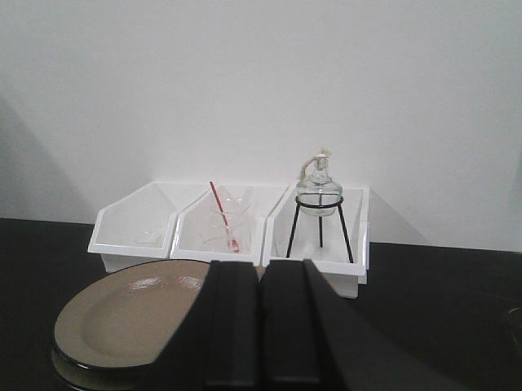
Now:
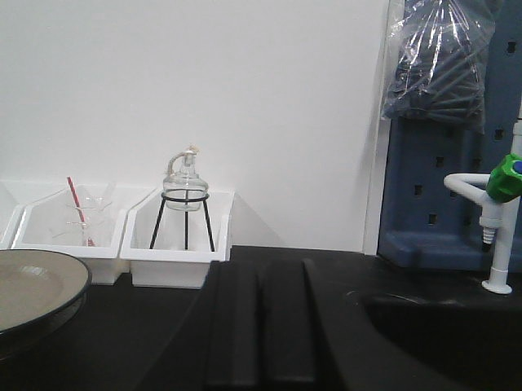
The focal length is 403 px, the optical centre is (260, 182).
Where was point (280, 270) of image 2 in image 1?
on the gripper
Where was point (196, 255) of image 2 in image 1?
[333, 266]
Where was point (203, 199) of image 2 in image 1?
[337, 204]
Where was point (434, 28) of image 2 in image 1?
out of view
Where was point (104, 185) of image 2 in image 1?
[242, 184]
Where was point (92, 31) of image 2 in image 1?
[222, 38]
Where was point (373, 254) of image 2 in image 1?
out of view
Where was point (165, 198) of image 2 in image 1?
[299, 203]
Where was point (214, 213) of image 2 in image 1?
[349, 211]
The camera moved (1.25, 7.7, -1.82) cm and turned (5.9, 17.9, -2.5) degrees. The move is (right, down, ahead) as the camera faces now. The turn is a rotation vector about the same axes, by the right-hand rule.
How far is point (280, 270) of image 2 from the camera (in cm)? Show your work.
Same point in image 1: it moves with the camera, so can't triangulate
Depth by eye ~ 11.0 cm
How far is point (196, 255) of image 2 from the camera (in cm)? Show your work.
Same point in image 1: (333, 266)
Lens distortion: small
Corrected for the turn = (333, 266) rotated by (-5.9, -17.9, 2.5) degrees = (201, 310)
Parallax in y = 310 - 255 = 55 px
Pixels from centre = 310 - 182 = 128 px
Depth = (focal length * move down - pixels from centre * move ahead) / parallax = (403 * 7.7 - 128 * (-1.82)) / 55 = (3103.1 - (-232.96)) / 55 = 3336.06 / 55 = 60.7 cm
